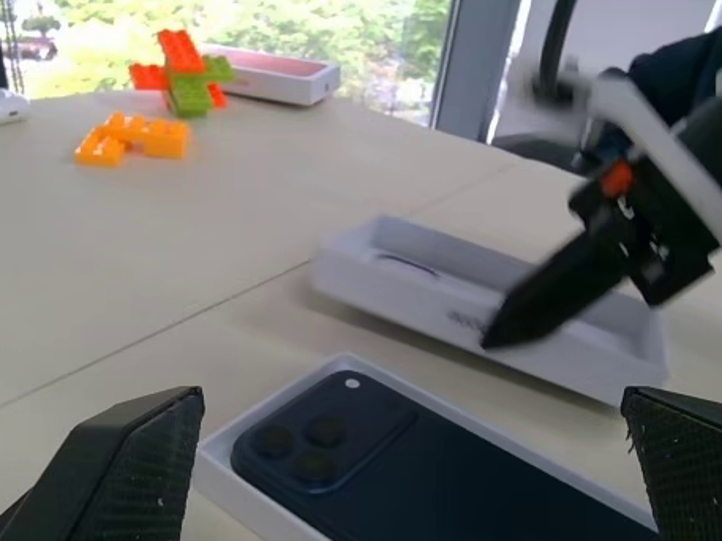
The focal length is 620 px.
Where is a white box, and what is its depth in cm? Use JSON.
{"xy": [416, 277], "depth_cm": 28.8}
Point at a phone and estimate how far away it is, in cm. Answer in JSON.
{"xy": [364, 461], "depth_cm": 22.1}
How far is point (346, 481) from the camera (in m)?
0.212
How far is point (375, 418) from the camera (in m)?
0.241
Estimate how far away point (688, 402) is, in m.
0.091
